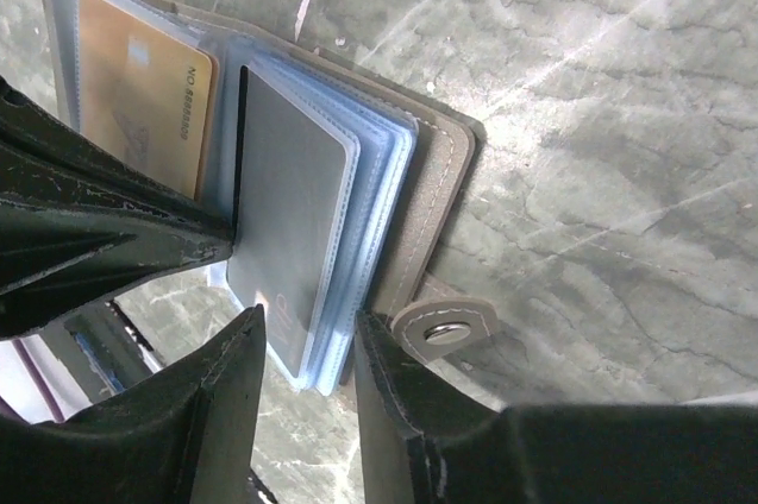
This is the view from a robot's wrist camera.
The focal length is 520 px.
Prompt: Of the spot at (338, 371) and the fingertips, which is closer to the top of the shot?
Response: The fingertips

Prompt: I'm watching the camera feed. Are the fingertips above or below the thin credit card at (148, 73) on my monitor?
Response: Below

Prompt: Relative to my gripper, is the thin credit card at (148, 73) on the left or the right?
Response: Left

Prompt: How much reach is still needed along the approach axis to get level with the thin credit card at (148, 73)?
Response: Approximately 2.7 in

